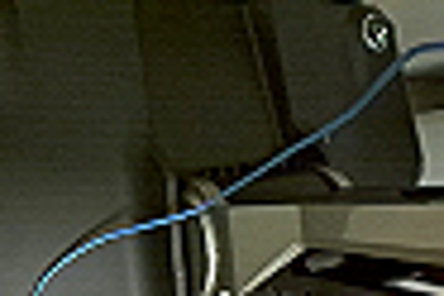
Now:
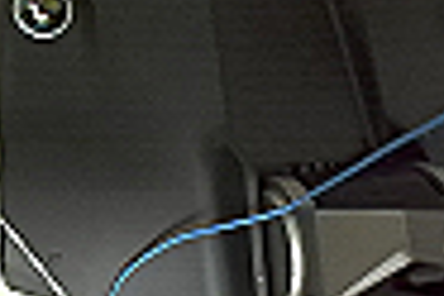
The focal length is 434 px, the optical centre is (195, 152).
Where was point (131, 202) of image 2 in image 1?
[54, 204]
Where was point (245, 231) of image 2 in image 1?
[165, 230]
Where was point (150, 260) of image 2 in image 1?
[74, 260]
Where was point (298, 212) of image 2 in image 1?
[212, 211]
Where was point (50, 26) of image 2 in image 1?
out of view
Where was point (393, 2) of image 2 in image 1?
[301, 20]
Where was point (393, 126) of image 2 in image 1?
[299, 131]
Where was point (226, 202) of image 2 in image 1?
[147, 203]
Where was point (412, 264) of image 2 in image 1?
[309, 250]
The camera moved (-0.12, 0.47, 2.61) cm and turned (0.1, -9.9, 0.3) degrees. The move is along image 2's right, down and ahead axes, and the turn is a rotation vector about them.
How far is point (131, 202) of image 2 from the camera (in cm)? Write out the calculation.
In image 1: (54, 204)
Lens distortion: small
With the camera's turn undone = (54, 204) rotated by (-0.1, 9.9, -0.3) degrees = (133, 203)
Parallax in x = 133 - 131 = 2 px, too small to triangulate
Depth by eye: about 40.1 cm
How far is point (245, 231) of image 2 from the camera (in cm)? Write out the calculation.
In image 1: (165, 230)
Lens distortion: small
With the camera's turn undone = (165, 230) rotated by (-0.1, 9.9, -0.3) degrees = (241, 231)
Parallax in x = 241 - 245 = -4 px, too small to triangulate
Depth by eye: about 38.3 cm
